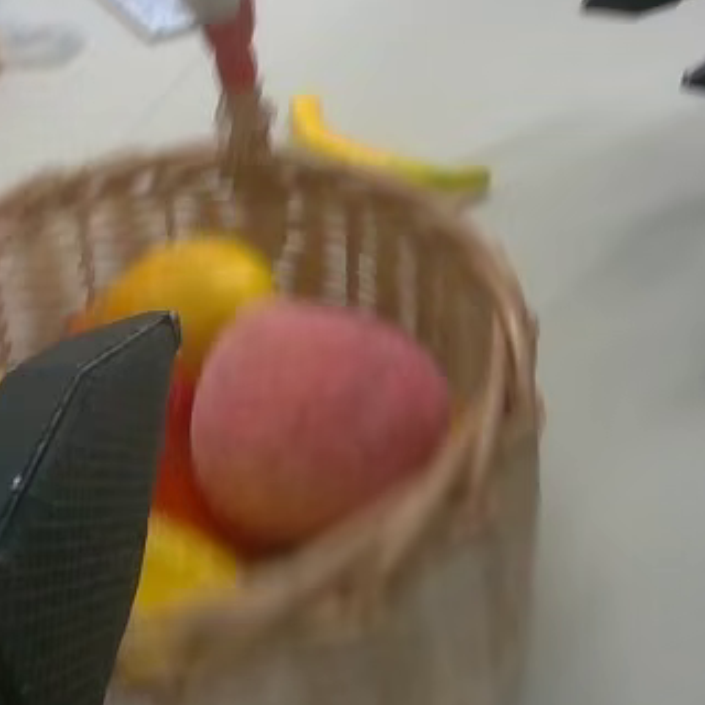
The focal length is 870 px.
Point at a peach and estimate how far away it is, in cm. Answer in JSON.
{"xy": [320, 404], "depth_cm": 21.0}
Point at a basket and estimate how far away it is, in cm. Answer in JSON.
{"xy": [364, 657], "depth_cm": 16.5}
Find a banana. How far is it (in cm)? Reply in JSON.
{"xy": [468, 181], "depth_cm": 45.2}
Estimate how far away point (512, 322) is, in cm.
22.7
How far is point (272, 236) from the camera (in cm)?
31.5
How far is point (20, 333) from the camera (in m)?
0.288
